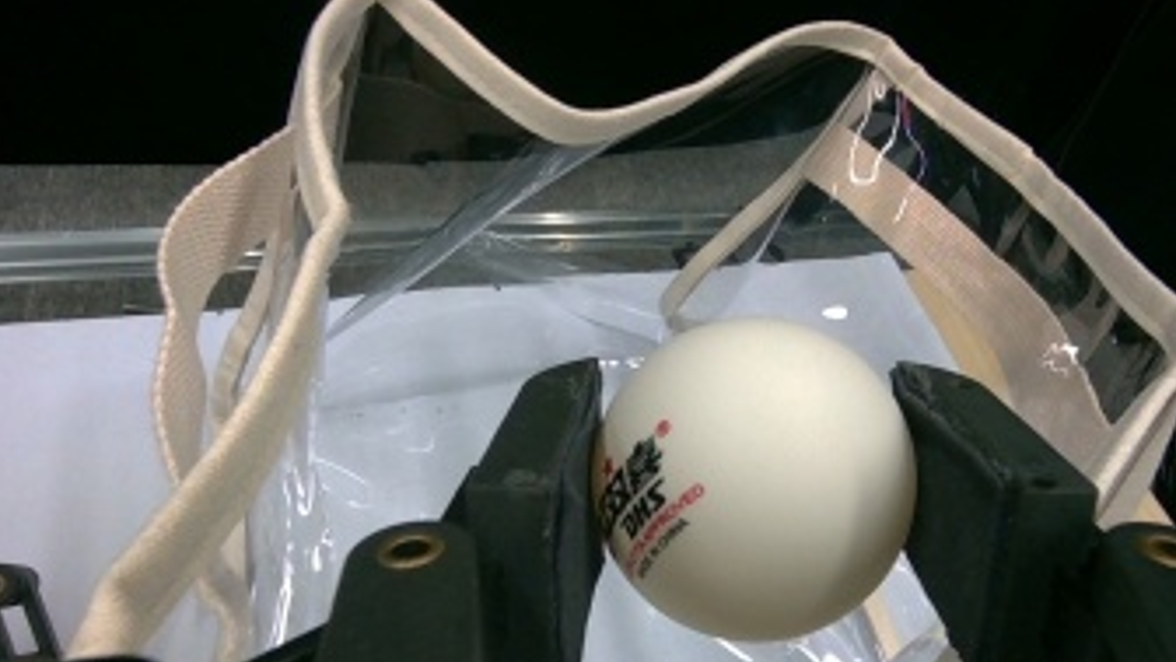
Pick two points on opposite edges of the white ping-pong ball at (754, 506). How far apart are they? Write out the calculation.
True size ≈ 3.7 cm
Opposite edges: (754, 320), (754, 639)
Size in pixels = 639 - 320 = 319 px
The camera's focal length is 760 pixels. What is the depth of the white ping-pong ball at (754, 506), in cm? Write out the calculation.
Depth = focal length · true size / size in pixels = 760 · 3.7 / 319 = 8.8 cm
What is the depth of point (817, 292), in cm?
44.5
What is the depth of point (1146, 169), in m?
1.31
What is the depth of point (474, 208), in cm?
23.6
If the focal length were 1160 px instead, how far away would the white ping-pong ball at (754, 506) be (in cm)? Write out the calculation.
Depth = focal length · true size / size in pixels = 1160 · 3.7 / 319 = 13.5 cm
